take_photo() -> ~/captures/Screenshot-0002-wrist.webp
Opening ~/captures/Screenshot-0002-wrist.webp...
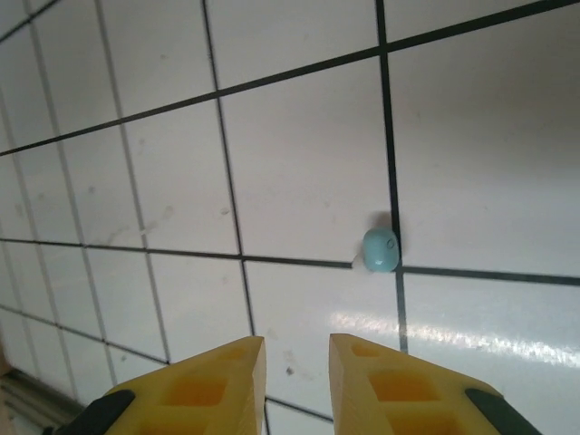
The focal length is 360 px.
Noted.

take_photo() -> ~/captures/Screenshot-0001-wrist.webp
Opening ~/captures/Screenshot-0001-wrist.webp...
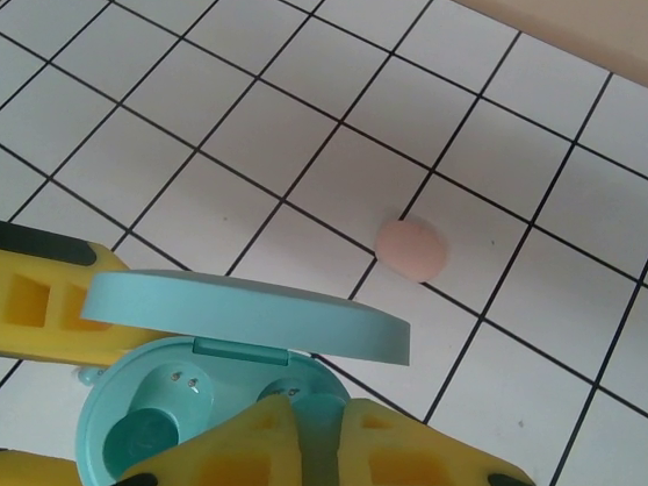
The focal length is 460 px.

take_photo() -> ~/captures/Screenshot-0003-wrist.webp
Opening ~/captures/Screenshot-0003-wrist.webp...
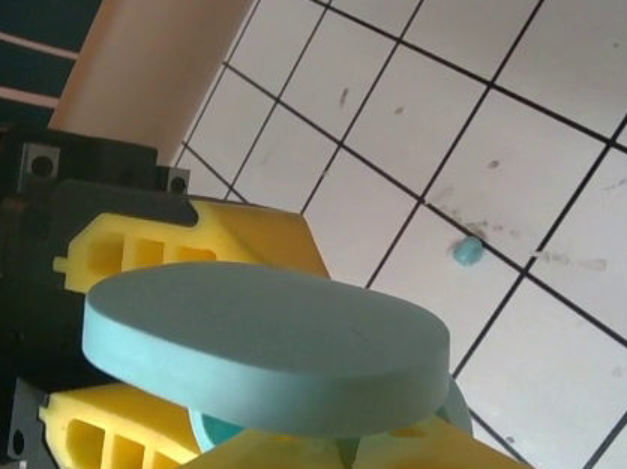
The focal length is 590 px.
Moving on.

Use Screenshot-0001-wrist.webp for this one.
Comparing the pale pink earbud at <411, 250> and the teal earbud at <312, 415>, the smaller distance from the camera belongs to the teal earbud.
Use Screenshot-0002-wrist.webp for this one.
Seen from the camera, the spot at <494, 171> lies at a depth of 14.2 cm.
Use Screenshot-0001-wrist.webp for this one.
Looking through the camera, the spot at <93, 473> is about 8.6 cm away.
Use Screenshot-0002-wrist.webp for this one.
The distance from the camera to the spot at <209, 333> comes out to 26.2 cm.
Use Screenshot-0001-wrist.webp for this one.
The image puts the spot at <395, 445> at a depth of 7.0 cm.
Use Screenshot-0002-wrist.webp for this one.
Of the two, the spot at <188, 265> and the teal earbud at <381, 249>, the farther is the spot at <188, 265>.
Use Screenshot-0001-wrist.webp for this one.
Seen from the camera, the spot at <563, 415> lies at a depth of 35.3 cm.
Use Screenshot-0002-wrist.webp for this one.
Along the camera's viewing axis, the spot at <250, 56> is 19.2 cm out.
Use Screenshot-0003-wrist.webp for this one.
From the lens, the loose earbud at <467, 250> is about 41.4 cm away.
